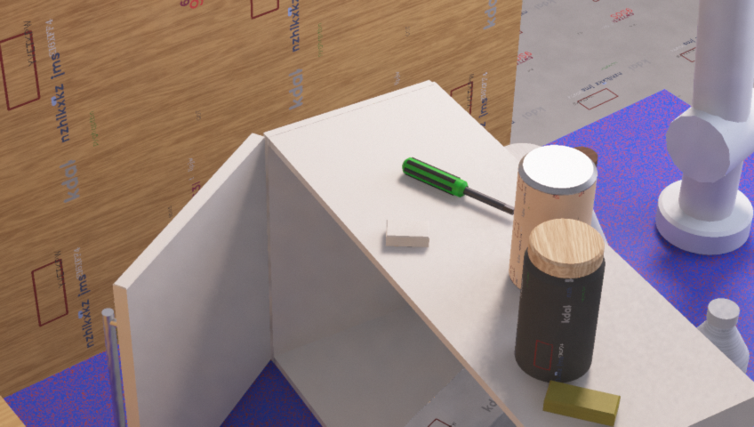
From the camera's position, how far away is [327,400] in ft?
5.717

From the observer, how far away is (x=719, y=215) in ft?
6.378

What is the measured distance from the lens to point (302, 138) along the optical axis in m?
1.609

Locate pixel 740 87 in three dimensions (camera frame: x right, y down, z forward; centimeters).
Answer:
(40.2, -13.9, 183.7)

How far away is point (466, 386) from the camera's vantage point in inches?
64.89

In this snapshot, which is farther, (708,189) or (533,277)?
(708,189)

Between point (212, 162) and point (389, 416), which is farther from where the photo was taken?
point (212, 162)

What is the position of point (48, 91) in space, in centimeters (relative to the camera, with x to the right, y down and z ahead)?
(-38.9, -14.5, 196.2)

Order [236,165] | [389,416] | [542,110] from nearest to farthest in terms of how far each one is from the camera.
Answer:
[236,165]
[389,416]
[542,110]

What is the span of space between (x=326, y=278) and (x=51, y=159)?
0.447 metres

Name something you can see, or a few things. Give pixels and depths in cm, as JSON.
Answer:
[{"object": "jar", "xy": [559, 300], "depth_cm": 128.9}]

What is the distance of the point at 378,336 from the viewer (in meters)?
1.821

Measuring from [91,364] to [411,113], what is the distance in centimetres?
45.5

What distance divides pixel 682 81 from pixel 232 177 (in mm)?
2216

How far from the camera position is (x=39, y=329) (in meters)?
2.157

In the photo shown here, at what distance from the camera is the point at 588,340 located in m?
1.328

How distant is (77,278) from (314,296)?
49.8 centimetres

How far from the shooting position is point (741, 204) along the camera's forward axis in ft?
6.478
